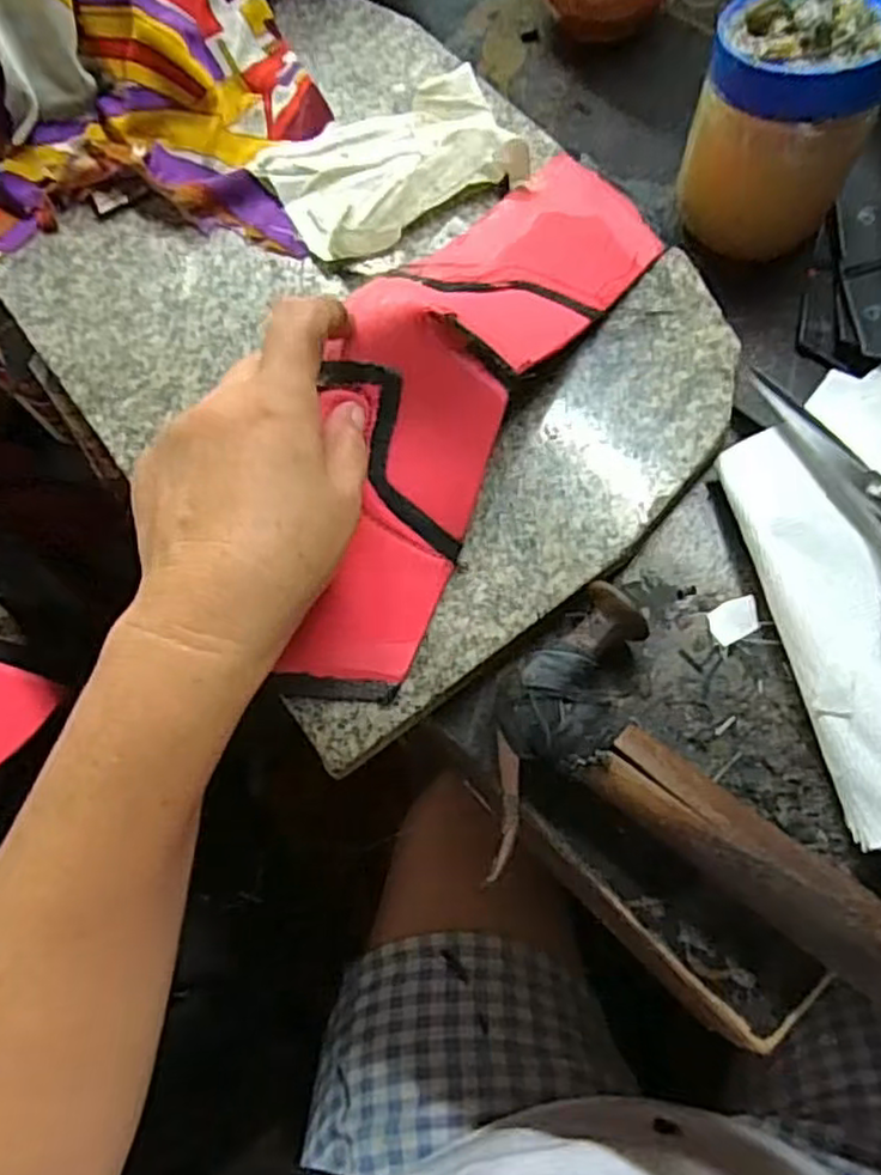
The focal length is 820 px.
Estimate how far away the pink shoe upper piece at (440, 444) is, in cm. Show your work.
Edge pixels: (584, 165), (275, 673)
True size ≈ 25.1 cm
Size in the image = √((584 − 275)² + (673 − 165)²) = 595 px
Distance = focal length × true size ÷ size in the image = 820 × 25.1 ÷ 595 = 34.6 cm
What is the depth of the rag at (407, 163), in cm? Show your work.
Edge pixels: (297, 234), (520, 137)
True size ≈ 12.1 cm
Size in the image = √((520 − 297)² + (234 − 137)²) = 243 px
Distance = focal length × true size ÷ size in the image = 820 × 12.1 ÷ 243 = 40.8 cm
